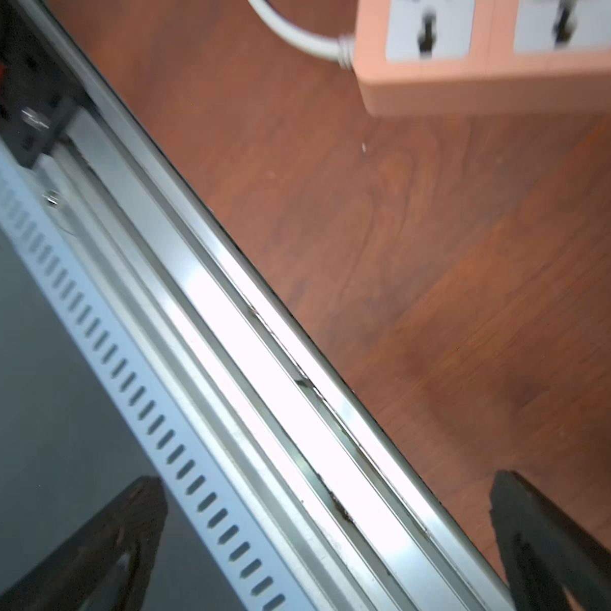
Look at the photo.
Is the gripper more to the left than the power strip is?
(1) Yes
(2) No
(1)
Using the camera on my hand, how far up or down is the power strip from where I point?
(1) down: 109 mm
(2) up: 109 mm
(2)
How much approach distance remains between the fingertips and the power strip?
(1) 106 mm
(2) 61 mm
(1)
